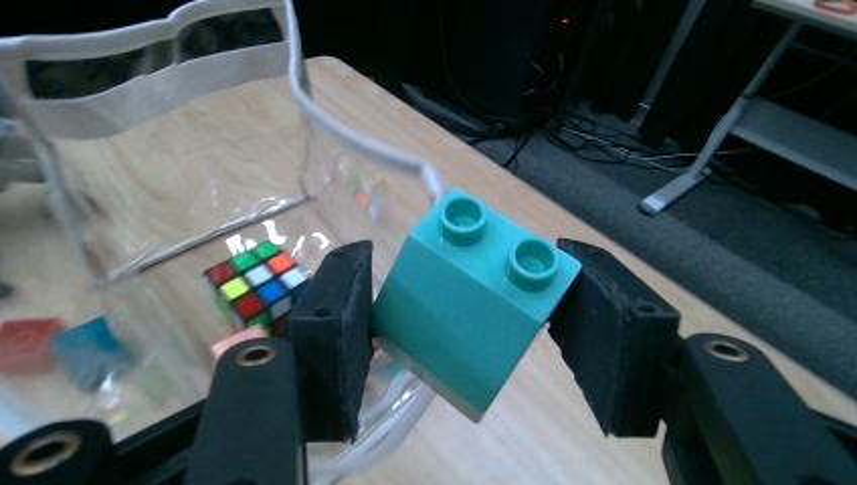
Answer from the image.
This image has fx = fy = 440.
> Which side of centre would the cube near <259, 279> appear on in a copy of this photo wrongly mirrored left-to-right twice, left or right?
left
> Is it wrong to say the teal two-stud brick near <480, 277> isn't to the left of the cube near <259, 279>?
no
